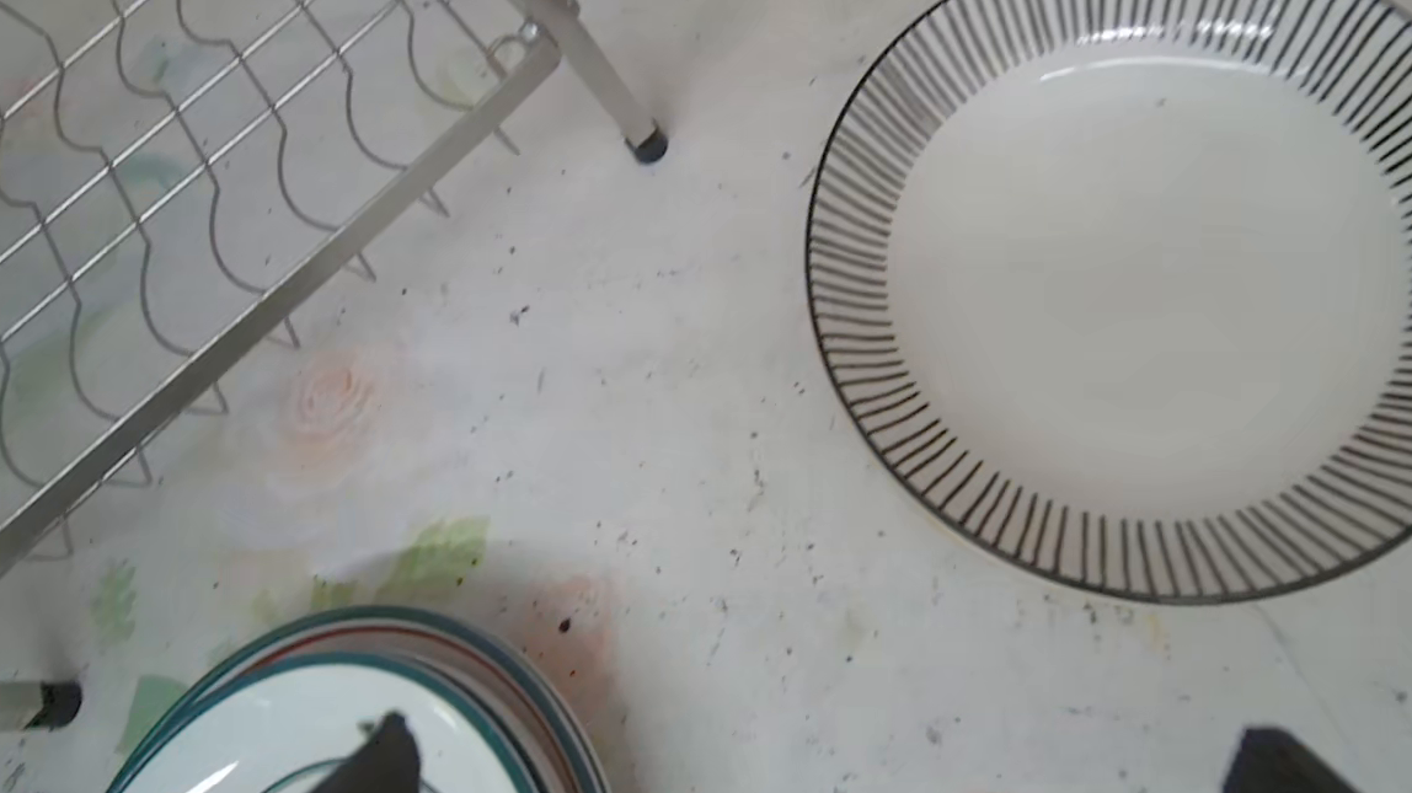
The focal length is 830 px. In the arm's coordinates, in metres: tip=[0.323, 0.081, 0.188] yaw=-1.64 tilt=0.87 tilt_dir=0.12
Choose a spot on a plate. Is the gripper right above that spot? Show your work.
Plate: at (1180, 240)
Where the gripper would land: (942, 707)
Offset right in the picture ≈ 0.088 m
Offset up in the picture ≈ 0.131 m
Picture right, in the arm's axes = (cos(yaw), sin(yaw)) = (cos(-1.64), sin(-1.64)) = (-0.069, -0.998)
Picture up, in the arm's axes = (-sin(yaw), cos(yaw)) = (0.998, -0.069)
Move = offset right · picture right + offset up · picture up = 0.088 · (-0.069, -0.998) + 0.131 · (0.998, -0.069) = (0.125, -0.097) m
Goal = tip + move = (0.323, 0.081) + (0.125, -0.097) = (0.448, -0.016) m
Length of the move = √(0.125² + (-0.097)²) = 0.158 m
Lined up (within 0.02 m)? 0.158 ≥ 0.02, so no
